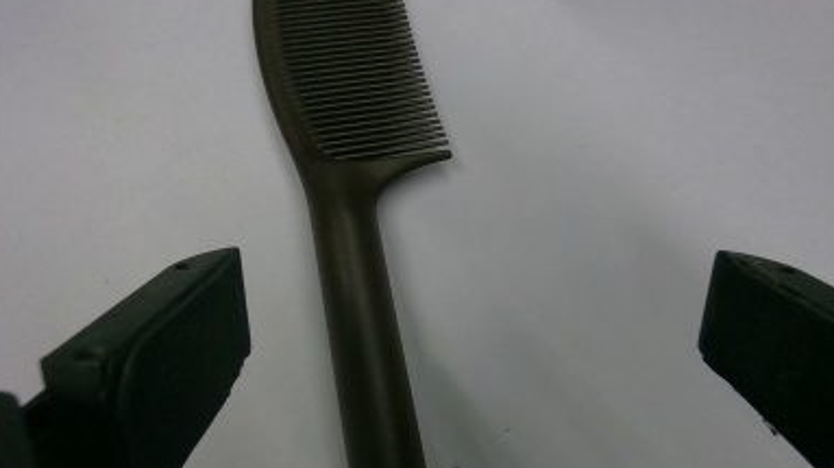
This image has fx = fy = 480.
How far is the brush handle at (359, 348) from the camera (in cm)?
12.3
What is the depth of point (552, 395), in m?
0.133
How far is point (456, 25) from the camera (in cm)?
16.7
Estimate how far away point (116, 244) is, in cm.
14.3
